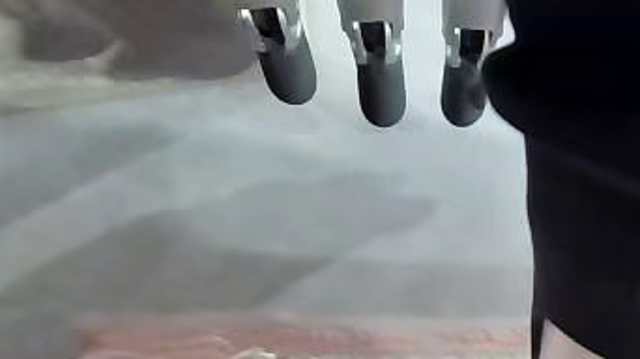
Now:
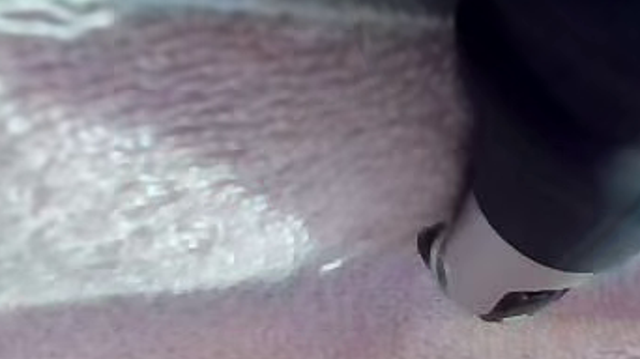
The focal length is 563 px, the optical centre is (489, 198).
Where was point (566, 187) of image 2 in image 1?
moved
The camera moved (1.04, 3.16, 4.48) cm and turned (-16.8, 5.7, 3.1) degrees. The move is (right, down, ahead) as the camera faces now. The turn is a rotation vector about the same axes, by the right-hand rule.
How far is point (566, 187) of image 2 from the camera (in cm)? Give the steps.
In image 1: it moved, so can't triangulate
Depth by eye: about 7.0 cm
